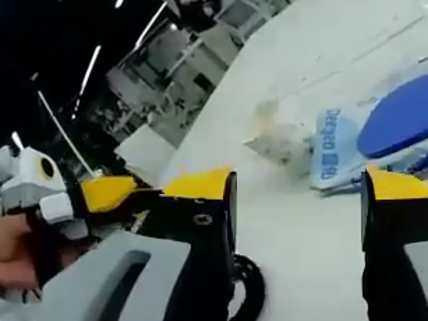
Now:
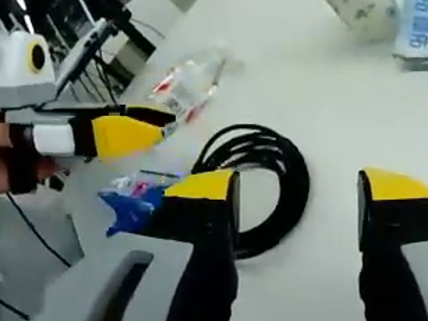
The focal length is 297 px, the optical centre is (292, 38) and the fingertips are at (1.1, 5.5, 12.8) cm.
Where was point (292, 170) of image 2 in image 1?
[251, 278]
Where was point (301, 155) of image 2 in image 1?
[257, 270]
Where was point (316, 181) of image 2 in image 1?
[269, 287]
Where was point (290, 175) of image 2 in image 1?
[250, 281]
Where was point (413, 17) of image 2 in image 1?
[322, 155]
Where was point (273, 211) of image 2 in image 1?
[241, 310]
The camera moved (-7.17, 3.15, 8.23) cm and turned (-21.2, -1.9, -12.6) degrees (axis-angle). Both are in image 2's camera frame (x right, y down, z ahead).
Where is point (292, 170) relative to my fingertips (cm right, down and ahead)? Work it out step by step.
Match in image 1: (251, 278)
Lens distortion: too large to triangulate
Depth by eye ≈ 19.9 cm
Right of the camera ≈ 0.0 cm
Down from the camera ≈ 9.5 cm
From the fingertips = (right, down, depth) − fingertips = (0.0, 9.5, 19.9) − (1.1, 5.5, 12.8) = (-1.1, 4.0, 7.1) cm
Between the fingers? no
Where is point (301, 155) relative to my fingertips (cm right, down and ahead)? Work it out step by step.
Match in image 1: (257, 270)
Lens distortion: too large to triangulate
Depth by eye ≈ 20.4 cm
Right of the camera ≈ 0.7 cm
Down from the camera ≈ 8.5 cm
From the fingertips = (right, down, depth) − fingertips = (0.7, 8.5, 20.4) − (1.1, 5.5, 12.8) = (-0.4, 3.0, 7.6) cm
Between the fingers? no
